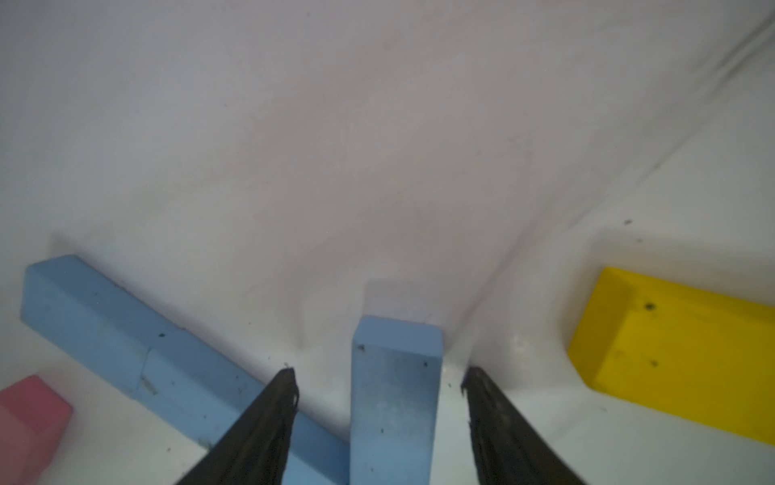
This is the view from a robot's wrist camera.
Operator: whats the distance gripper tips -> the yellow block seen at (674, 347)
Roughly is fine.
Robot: roughly 8 cm
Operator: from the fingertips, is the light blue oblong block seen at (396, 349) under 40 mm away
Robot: yes
